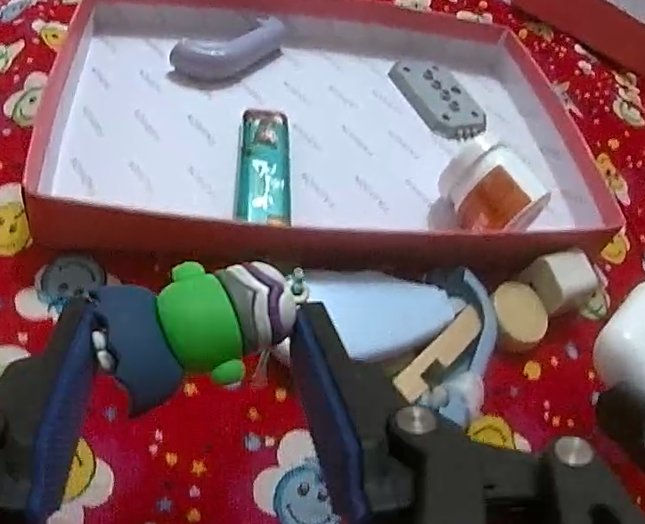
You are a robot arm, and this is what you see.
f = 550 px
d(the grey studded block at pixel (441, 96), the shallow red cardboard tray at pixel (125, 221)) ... 208 mm.
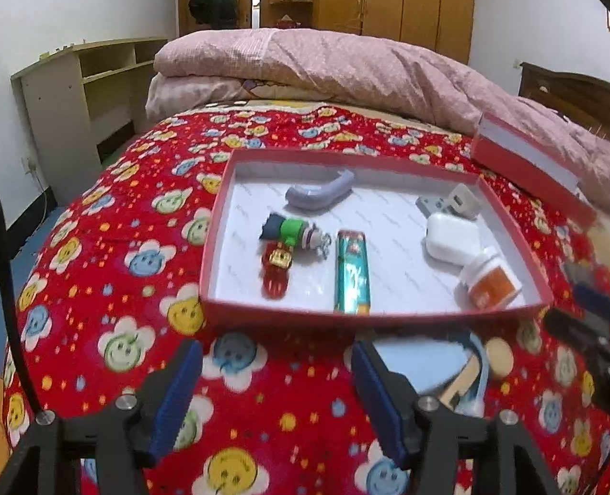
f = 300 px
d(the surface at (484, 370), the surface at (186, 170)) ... 332 mm.
